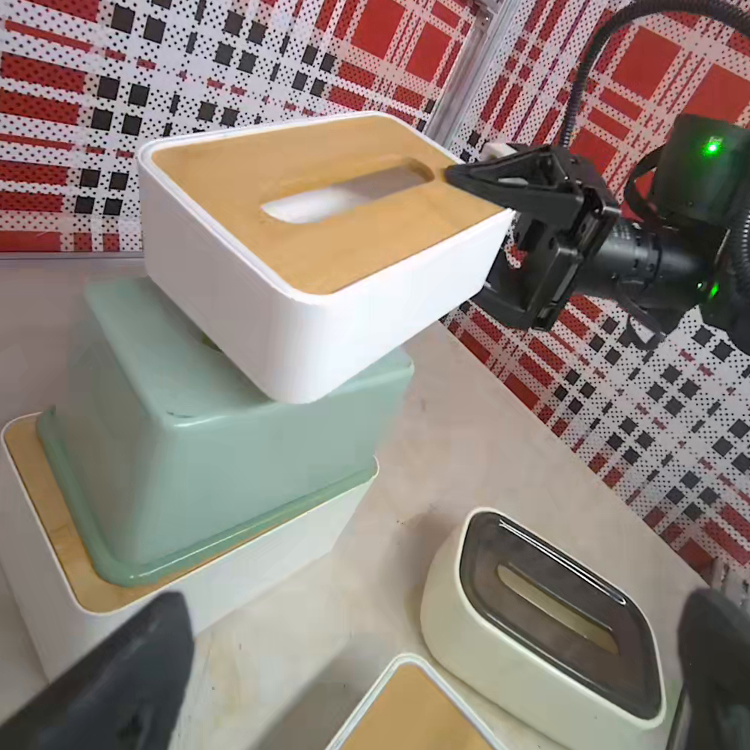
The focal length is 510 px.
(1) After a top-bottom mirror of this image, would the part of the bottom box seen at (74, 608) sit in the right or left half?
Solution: left
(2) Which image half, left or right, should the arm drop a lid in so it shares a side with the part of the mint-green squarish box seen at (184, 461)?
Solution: left
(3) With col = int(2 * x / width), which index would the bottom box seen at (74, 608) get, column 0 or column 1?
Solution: column 0
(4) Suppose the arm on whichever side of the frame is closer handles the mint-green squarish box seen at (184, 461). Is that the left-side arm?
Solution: yes
